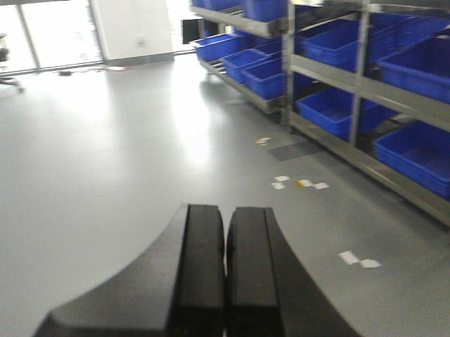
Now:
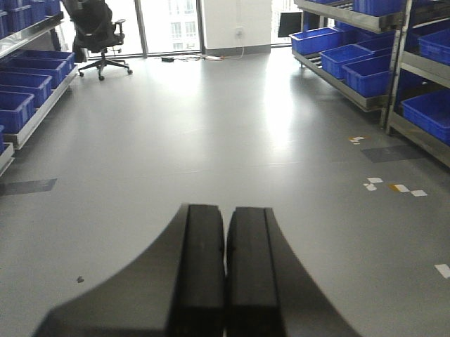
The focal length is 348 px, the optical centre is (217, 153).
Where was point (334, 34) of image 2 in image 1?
[233, 40]
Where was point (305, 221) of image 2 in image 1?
hidden
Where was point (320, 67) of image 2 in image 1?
[224, 73]
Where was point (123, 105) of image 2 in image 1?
[16, 129]
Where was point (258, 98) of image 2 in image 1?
[169, 108]
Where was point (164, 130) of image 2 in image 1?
[68, 153]
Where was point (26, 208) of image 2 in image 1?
out of view
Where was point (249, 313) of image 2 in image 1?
on the gripper
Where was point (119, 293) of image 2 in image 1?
on the gripper
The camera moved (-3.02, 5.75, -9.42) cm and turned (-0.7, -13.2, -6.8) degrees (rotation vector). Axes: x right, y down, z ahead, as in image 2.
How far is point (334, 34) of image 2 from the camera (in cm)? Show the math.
Same point in image 1: (233, 40)
Lens distortion: small
Without the rotation = (233, 40) rotated by (0.7, 13.2, 6.8) degrees = (330, 38)
Disparity in x = 330 - 334 = -4 px, too small to triangulate
Depth by eye ≈ 358.9 cm
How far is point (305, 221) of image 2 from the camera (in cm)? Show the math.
Same point in image 1: hidden, so can't triangulate
Depth by eye ≈ 163.0 cm
